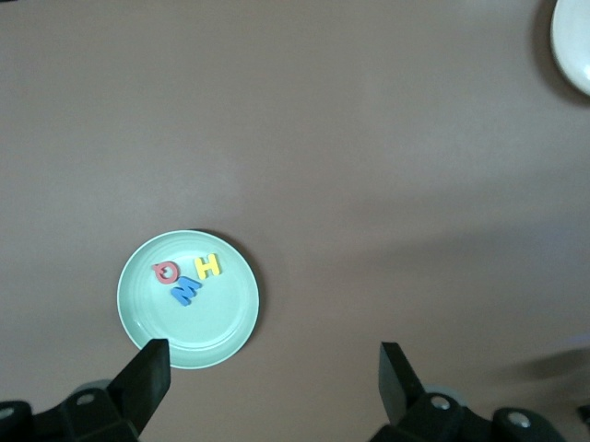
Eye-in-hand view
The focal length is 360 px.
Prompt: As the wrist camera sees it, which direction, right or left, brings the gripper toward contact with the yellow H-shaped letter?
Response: left

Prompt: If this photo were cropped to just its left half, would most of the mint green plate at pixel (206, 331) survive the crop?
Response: yes

